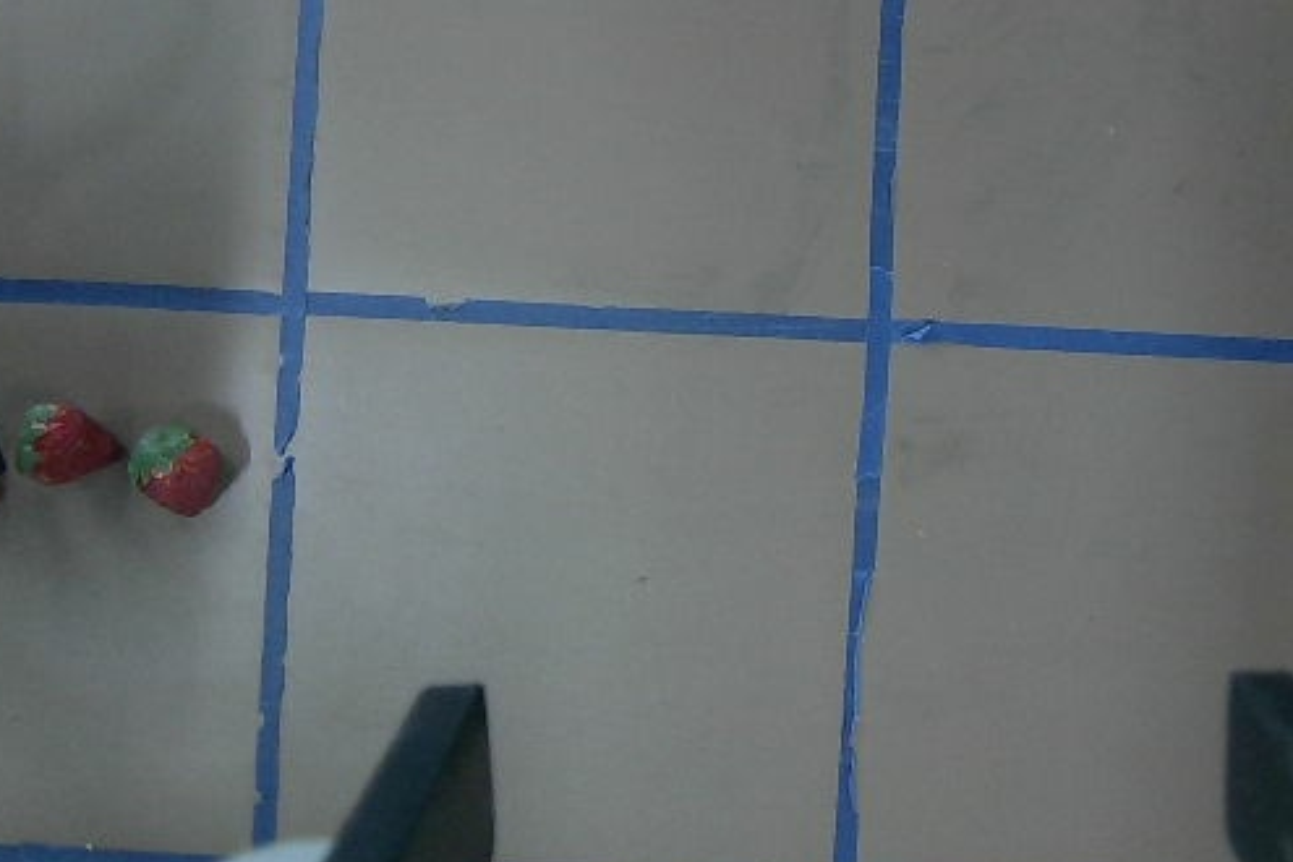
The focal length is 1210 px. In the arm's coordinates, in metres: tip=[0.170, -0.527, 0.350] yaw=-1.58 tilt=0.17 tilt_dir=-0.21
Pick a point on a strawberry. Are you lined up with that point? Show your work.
Strawberry: at (176, 463)
Spot straight below the gripper: (771, 458)
Error right in the image ≈ -0.233 m
Error up in the image ≈ 0.006 m
Image right, in the arm's axes = (cos(yaw), sin(yaw)) = (cos(-1.58), sin(-1.58)) = (-0.009, -1.000)
Image up, in the arm's axes = (-sin(yaw), cos(yaw)) = (1.000, -0.009)
Move = error right · image right + error up · image up = -0.233 · (-0.009, -1.000) + 0.006 · (1.000, -0.009) = (0.008, 0.233) m
New position = tip + move = (0.170, -0.527) + (0.008, 0.233) = (0.178, -0.294) m
Distance to move = √(0.008² + 0.233²) = 0.233 m
Lined up (within 0.02 m)? 0.233 ≥ 0.02, so no
